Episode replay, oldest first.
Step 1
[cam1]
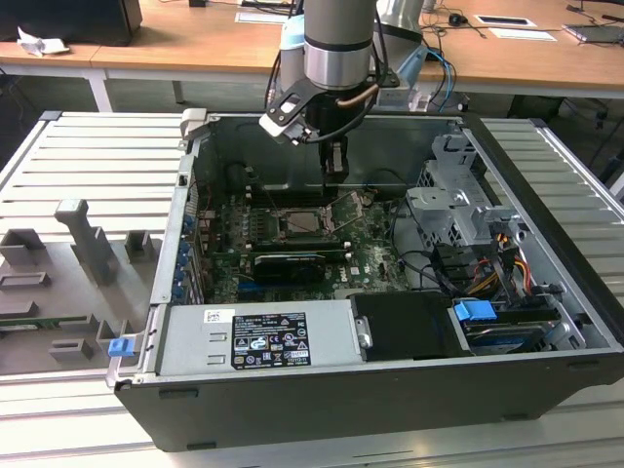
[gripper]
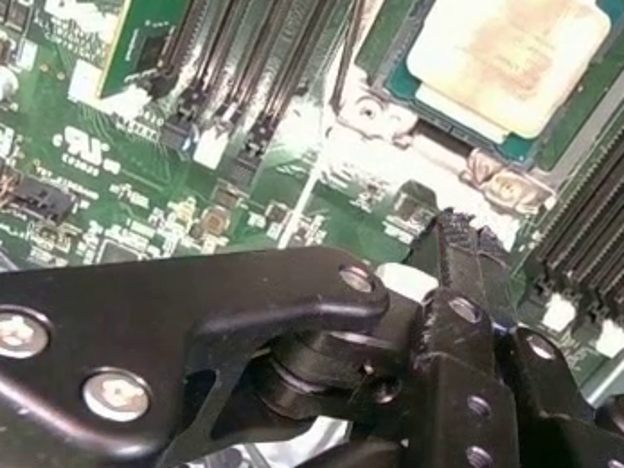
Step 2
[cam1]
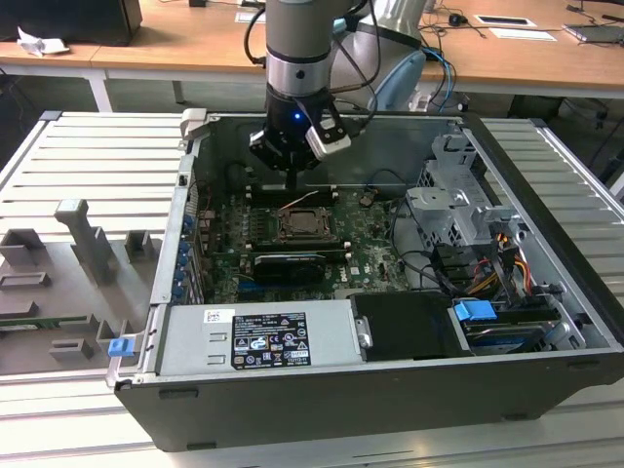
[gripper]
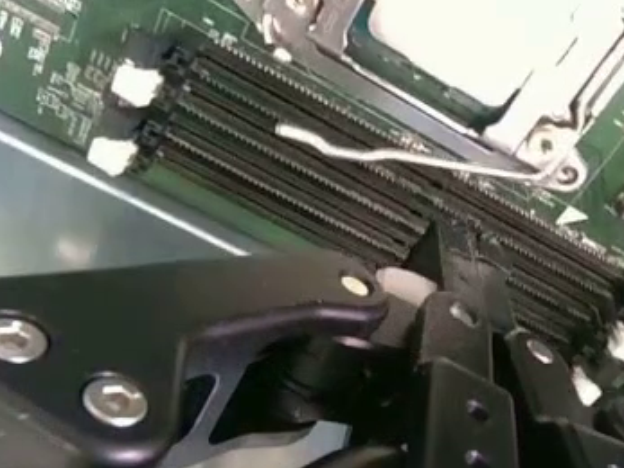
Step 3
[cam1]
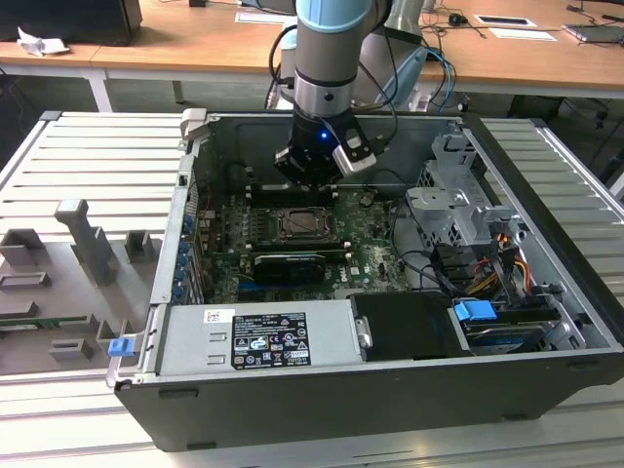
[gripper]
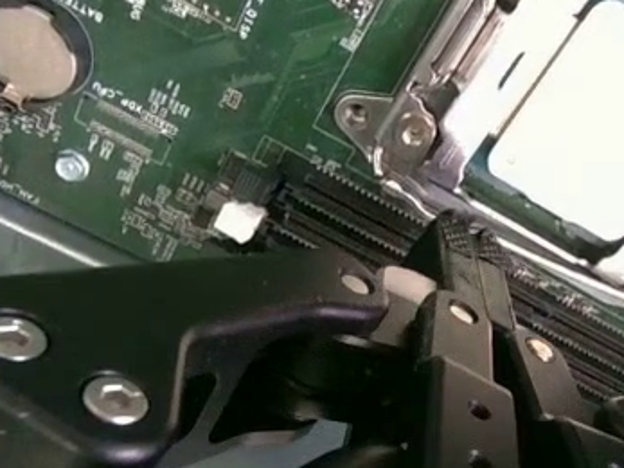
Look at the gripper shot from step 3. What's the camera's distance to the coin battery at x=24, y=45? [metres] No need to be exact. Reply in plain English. About 0.16 metres.
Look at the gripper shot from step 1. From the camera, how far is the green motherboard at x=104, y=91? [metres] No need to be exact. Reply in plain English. The camera is 0.18 metres from the green motherboard at x=104, y=91.
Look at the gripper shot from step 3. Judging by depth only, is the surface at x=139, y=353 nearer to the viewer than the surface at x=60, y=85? yes
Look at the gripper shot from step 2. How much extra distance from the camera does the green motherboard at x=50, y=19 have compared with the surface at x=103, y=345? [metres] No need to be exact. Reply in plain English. Roughly 0.11 metres.
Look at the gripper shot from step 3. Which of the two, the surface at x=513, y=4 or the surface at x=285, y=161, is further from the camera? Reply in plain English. The surface at x=285, y=161, I'd say.
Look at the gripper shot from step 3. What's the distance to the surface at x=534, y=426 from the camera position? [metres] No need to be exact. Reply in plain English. Somewhere near 0.10 metres.
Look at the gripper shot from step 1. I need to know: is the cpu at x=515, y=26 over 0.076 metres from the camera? yes
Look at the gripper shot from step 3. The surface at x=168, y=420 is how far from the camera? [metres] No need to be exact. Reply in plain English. Close to 0.07 metres.
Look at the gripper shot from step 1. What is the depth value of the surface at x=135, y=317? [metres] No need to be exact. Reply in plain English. It's about 0.08 metres away.
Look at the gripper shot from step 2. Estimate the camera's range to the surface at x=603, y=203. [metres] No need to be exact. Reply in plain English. 0.19 metres, roughly.
